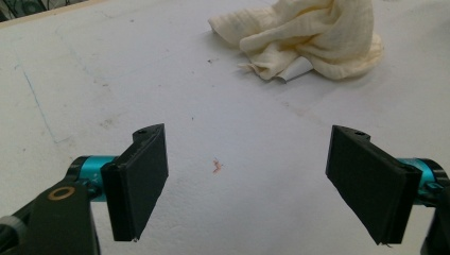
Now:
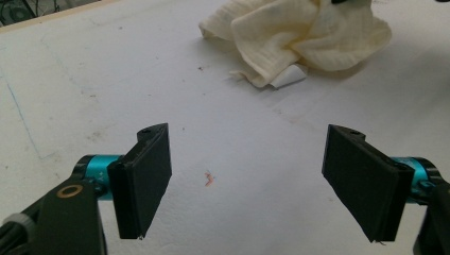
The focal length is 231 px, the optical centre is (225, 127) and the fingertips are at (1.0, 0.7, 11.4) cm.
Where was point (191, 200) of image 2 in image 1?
[199, 185]
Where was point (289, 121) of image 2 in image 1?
[296, 113]
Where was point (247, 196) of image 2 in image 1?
[254, 183]
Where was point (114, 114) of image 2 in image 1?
[125, 102]
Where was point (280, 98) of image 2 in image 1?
[288, 89]
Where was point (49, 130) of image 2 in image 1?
[63, 116]
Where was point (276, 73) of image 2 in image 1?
[282, 66]
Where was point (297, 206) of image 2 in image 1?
[303, 197]
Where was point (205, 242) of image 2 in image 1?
[212, 225]
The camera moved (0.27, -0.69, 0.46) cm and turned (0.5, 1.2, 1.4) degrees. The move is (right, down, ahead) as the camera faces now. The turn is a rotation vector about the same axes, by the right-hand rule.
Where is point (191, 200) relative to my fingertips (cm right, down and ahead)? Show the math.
Match in image 1: (199, 185)
Lens distortion: small
Without the rotation = (199, 185) rotated by (-0.5, -1.2, -1.4) degrees = (195, 188)
Disparity in y = 188 - 200 = -12 px
Pixels from centre = 188 - 127 = 61 px
Depth = (focal length × move down - pixels from centre × move ahead) / disparity = (231 × (-0.69) - 61 × 0.46) / (-12) = (-159.39 - 28.06) / (-12) = -187.45 / (-12) = 15.6 cm
Right of the camera = (x - centre x) × depth / focal length = (191 - 225) × 15.6 / 231 = -2.3 cm
Down from the camera = (y - centre y) × depth / focal length = (200 - 127) × 15.6 / 231 = 4.9 cm
Offset = (right, down, depth) - fingertips = (-2.3, 4.9, 15.6) - (1.0, 0.7, 11.4) = (-3.3, 4.2, 4.2) cm
Would closing now pinch that exact spot? no
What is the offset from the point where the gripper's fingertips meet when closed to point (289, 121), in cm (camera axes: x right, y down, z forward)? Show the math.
Match in image 1: (296, 113)
Lens distortion: small
Without the rotation = (296, 113) rotated by (-0.5, -1.2, -1.4) degrees = (290, 113)
Disparity in y = 113 - 121 = -8 px, too small to triangulate
Estimated depth ≈ 21.0 cm
Right of the camera = (x - centre x) × depth / focal length = (289 - 225) × 21.0 / 231 = 5.8 cm
Down from the camera = (y - centre y) × depth / focal length = (121 - 127) × 21.0 / 231 = -0.5 cm
Offset = (right, down, depth) - fingertips = (5.8, -0.5, 21.0) - (1.0, 0.7, 11.4) = (4.8, -1.2, 9.6) cm
Would closing now pinch that exact spot? no
